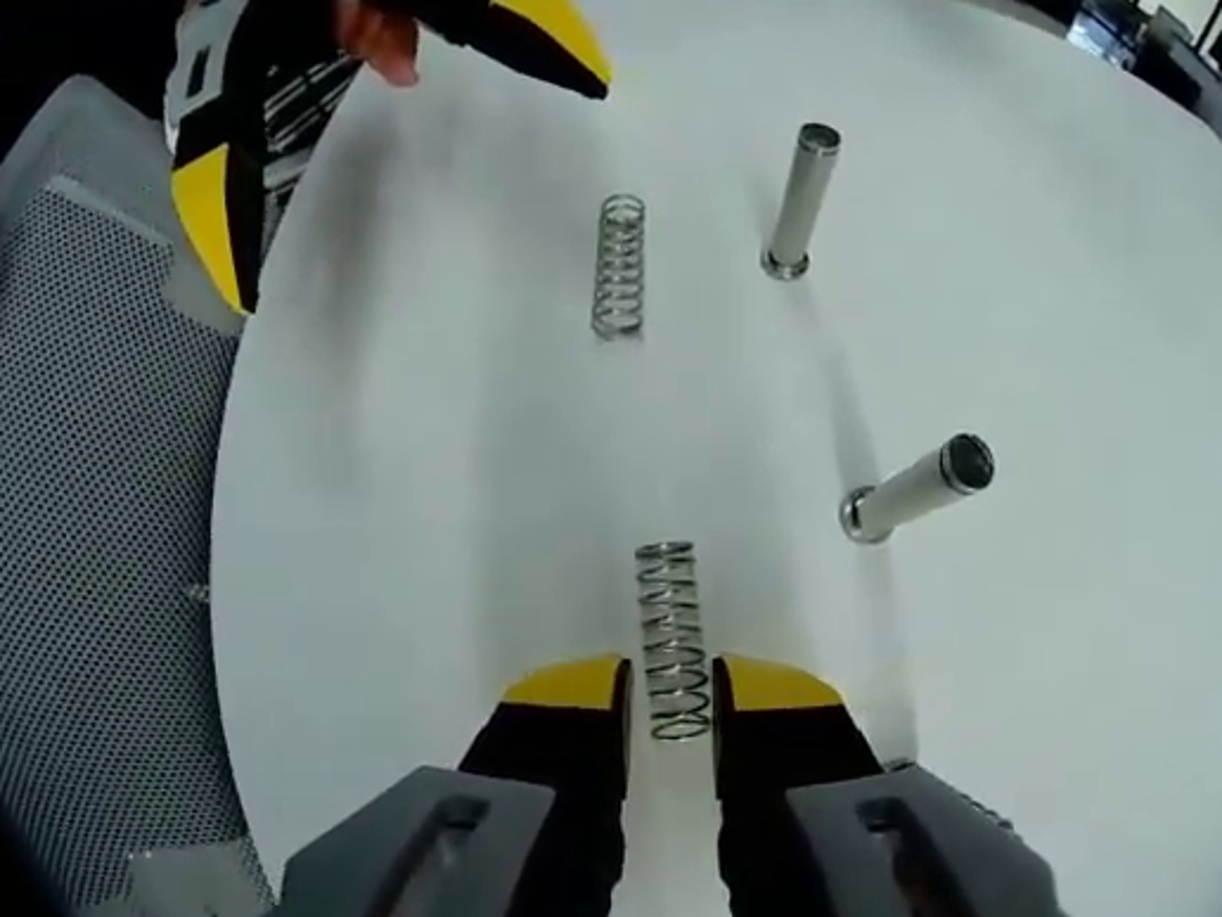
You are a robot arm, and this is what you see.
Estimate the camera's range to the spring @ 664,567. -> ~0.131 m
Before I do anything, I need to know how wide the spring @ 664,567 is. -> ~0.016 m
